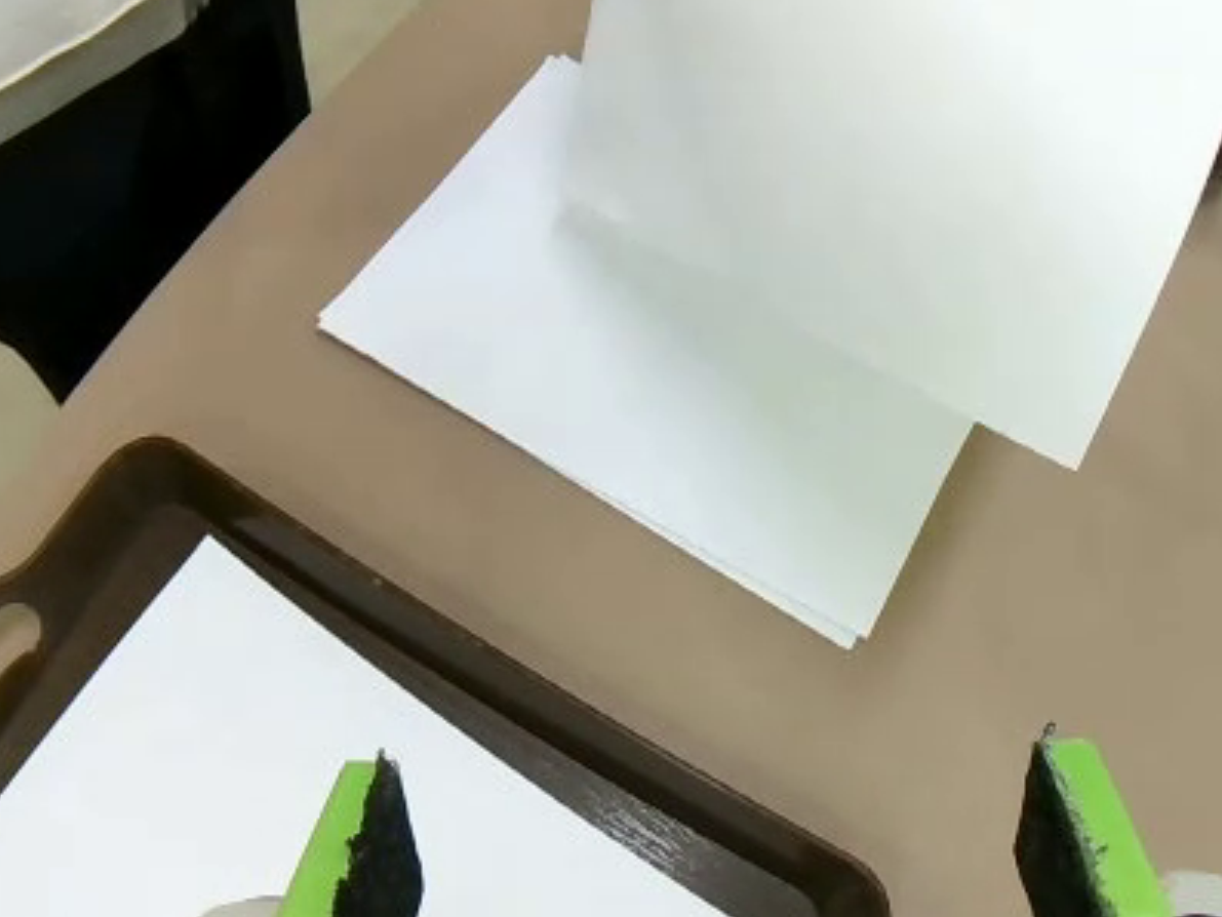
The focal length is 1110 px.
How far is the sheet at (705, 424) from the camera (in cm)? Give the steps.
Physical size: about 30.0 cm
Edge pixels: (439, 188), (887, 586)
Size in pixels = sqrt((887 - 439)^2 + (586 - 188)^2) = 599 px
Depth = focal length * physical size / size in pixels = 1110 * 30.0 / 599 = 55.6 cm
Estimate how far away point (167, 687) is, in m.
0.434
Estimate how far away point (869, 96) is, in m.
0.401
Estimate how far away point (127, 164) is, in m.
0.629
